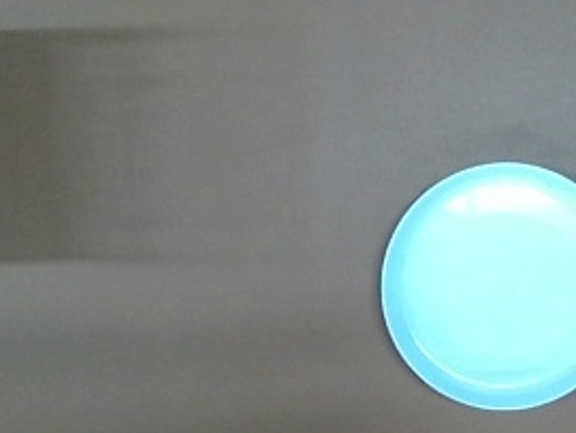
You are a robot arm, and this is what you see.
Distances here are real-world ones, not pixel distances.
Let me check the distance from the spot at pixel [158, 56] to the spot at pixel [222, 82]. Roughly 0.051 m.
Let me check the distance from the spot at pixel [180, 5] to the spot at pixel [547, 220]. Roughly 0.316 m.
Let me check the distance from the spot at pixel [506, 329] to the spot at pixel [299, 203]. Roughly 0.183 m.
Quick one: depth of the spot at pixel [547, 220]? It's roughly 0.599 m from the lens.
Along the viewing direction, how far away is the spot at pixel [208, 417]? The spot at pixel [208, 417] sits about 0.649 m away.
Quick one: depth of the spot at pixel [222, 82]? Roughly 0.642 m from the viewpoint.
